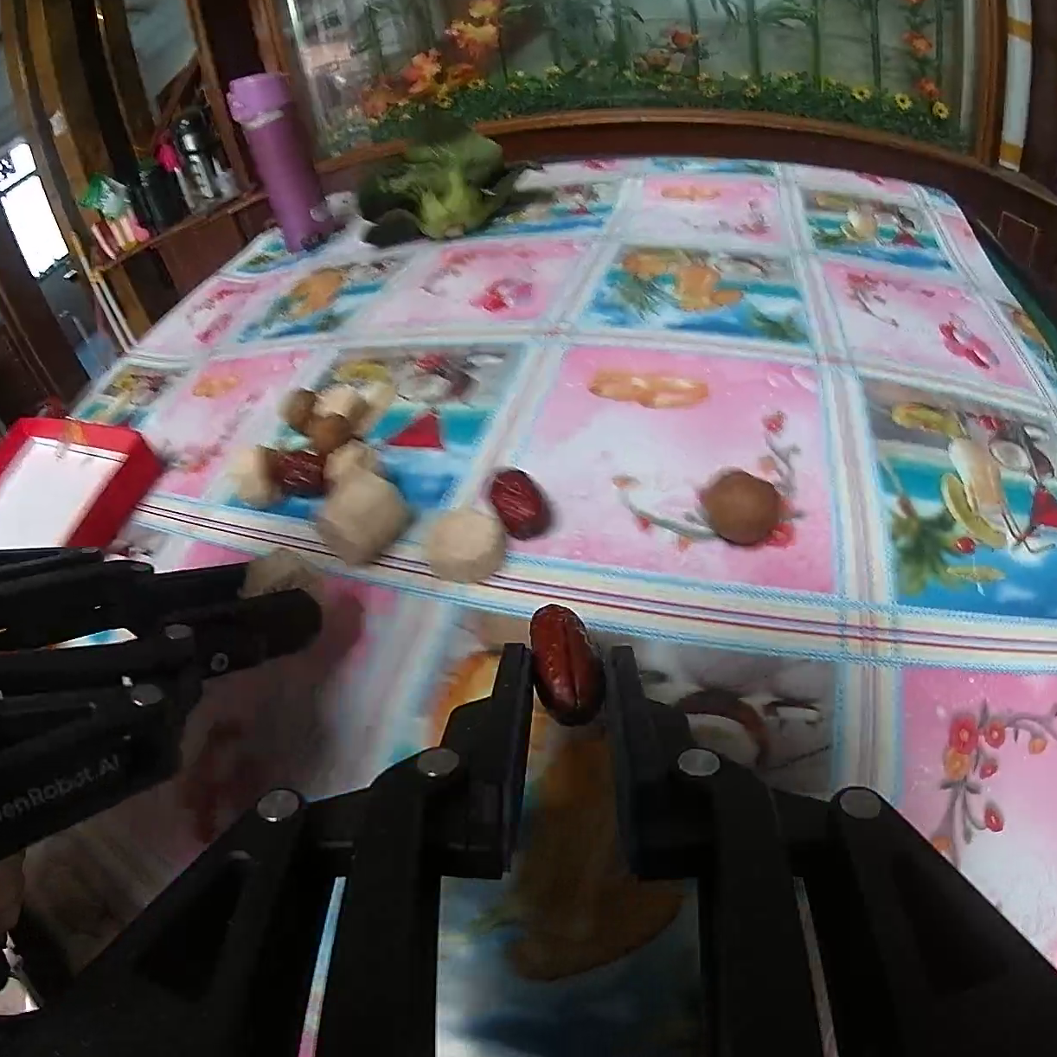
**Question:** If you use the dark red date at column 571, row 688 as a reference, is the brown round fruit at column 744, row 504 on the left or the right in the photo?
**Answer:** right

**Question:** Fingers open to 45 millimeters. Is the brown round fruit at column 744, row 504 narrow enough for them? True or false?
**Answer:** true

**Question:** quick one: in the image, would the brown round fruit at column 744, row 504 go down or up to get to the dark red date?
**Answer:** down

